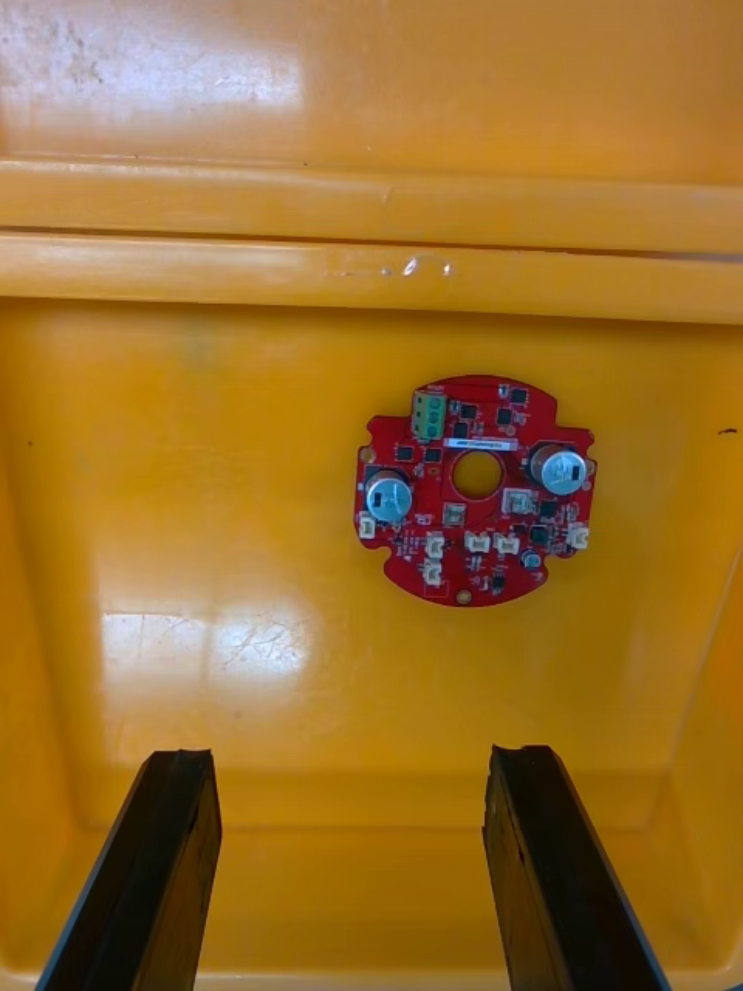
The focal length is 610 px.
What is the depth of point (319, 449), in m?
0.23
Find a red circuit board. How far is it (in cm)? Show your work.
Position in the image: (445, 545)
Endpoints: (356, 491), (592, 491)
Span in the image = 592 - 356 = 236 px
Actual span ~ 9.1 cm
Depth = focal length * actual span / span in the image = 610 * 9.1 / 236 = 23.5 cm
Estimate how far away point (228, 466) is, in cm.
23.6
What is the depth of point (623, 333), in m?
0.22
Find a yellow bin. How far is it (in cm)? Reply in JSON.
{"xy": [202, 284], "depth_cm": 15.0}
